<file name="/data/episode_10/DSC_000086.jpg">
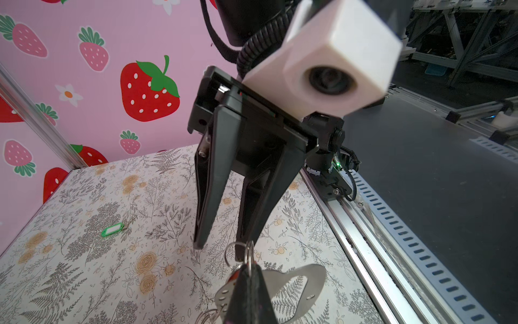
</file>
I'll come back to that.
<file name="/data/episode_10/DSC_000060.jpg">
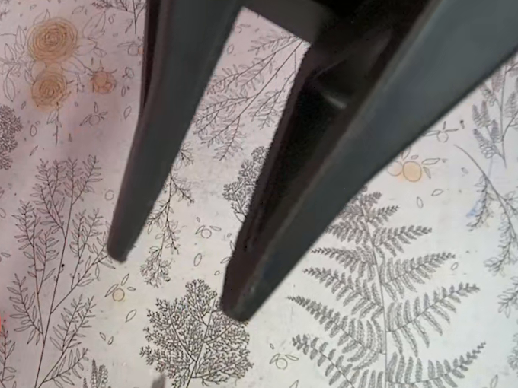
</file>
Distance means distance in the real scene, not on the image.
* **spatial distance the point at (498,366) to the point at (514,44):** 249 millimeters
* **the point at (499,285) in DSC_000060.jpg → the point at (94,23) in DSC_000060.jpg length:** 309 millimeters
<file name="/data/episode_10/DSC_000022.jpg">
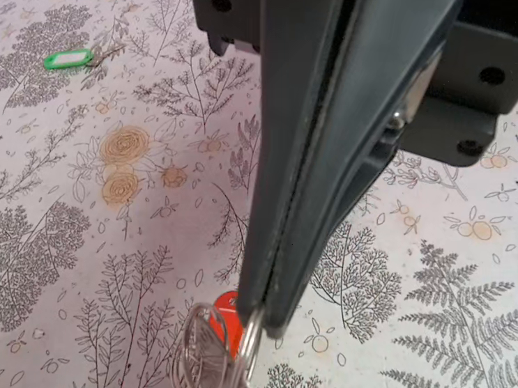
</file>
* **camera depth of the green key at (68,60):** 443 millimeters
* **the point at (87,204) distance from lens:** 339 millimeters
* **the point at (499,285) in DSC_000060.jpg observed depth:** 326 millimeters
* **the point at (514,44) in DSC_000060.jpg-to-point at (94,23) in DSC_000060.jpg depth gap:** 272 millimeters
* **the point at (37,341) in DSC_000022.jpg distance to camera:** 280 millimeters
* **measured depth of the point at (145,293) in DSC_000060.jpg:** 300 millimeters
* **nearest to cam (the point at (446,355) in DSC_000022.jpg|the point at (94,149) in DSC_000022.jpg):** the point at (446,355) in DSC_000022.jpg
